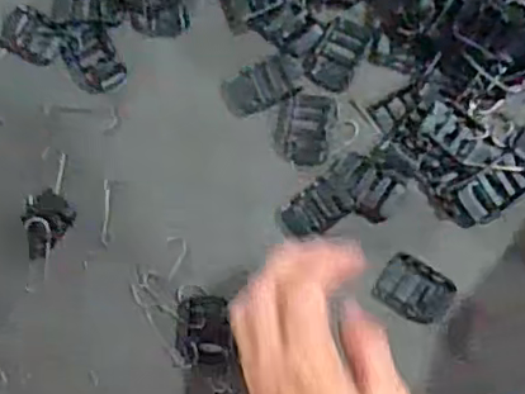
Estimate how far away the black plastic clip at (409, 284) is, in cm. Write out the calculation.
Opposite edges: (382, 269), (449, 311)
Actual size ≈ 4.2 cm
Apparent size = √((449 - 382)² + (311 - 269)²) = 79 px
Focal length ≈ 770 px
Distance = focal length · actual size / apparent size = 770 · 4.2 / 79 = 40.9 cm
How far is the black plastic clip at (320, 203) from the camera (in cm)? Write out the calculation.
Opposite edges: (286, 232), (341, 190)
Actual size ≈ 3.8 cm
Apparent size = √((341 - 286)² + (232 - 190)²) = 69 px
Distance = focal length · actual size / apparent size = 770 · 3.8 / 69 = 42.4 cm
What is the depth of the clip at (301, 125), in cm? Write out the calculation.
Opposite edges: (301, 92), (300, 166)
Actual size ≈ 4.2 cm
Apparent size = √((301 - 300)² + (166 - 92)²) = 74 px
Distance = focal length · actual size / apparent size = 770 · 4.2 / 74 = 43.7 cm
